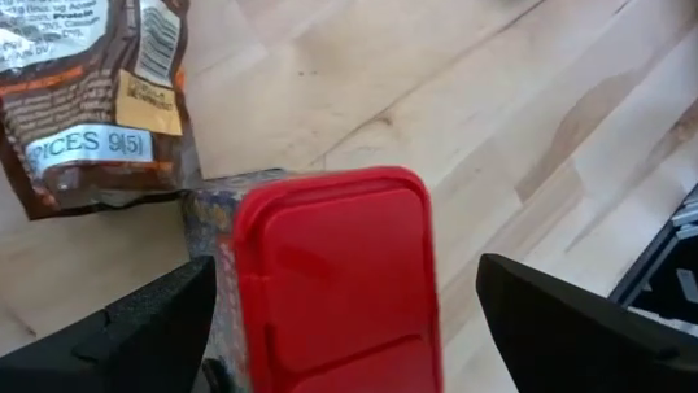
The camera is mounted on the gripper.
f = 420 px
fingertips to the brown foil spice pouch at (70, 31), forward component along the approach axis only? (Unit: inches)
Around 1.2 in
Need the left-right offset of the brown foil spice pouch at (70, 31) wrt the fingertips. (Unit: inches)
3.1 in to the left
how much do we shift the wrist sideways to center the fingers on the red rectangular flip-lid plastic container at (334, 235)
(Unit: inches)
0.2 in to the left
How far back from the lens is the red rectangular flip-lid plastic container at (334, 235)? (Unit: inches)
Around 3.2 in
